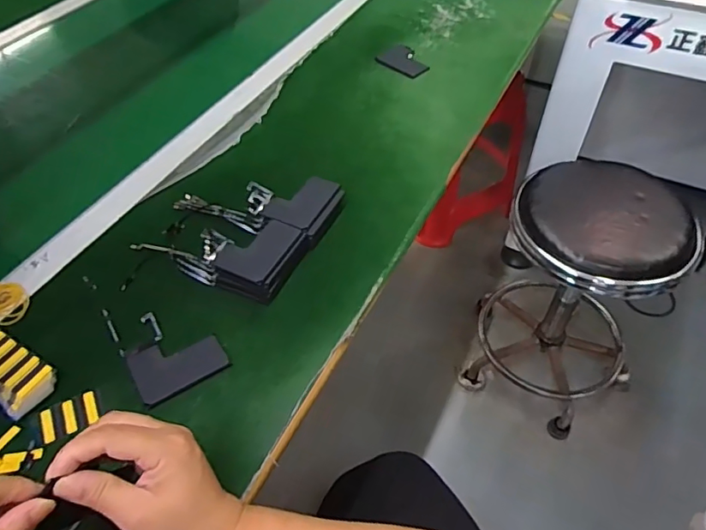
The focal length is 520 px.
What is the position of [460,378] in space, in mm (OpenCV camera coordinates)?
(262, 277, 1263)

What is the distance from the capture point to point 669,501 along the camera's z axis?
1.11 metres

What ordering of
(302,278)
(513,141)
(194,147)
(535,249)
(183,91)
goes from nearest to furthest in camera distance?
(302,278) → (194,147) → (183,91) → (535,249) → (513,141)

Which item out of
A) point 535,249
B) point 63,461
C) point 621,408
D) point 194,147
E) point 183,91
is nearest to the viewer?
point 63,461

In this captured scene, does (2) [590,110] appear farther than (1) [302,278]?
Yes

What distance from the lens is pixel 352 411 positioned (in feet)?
4.11

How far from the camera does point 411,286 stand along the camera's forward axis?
145.9 cm

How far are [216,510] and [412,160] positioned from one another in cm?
43.9

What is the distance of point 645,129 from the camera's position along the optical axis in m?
1.59

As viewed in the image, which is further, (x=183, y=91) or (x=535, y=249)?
(x=535, y=249)

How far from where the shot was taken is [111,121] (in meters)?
0.74

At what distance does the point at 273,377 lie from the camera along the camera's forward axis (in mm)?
451

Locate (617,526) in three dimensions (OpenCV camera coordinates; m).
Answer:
(0.564, 0.556, 1.100)

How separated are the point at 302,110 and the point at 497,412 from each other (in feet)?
2.87

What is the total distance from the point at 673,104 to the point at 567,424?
39.82 inches

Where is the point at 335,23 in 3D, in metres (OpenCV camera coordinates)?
(-0.030, -0.407, 0.879)

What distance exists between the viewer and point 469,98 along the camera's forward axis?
0.71m

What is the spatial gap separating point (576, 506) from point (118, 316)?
3.516 feet

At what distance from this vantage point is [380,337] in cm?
133.2

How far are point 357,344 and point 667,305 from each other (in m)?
0.84

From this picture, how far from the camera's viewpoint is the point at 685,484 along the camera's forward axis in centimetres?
112.5

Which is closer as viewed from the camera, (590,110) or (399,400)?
(590,110)
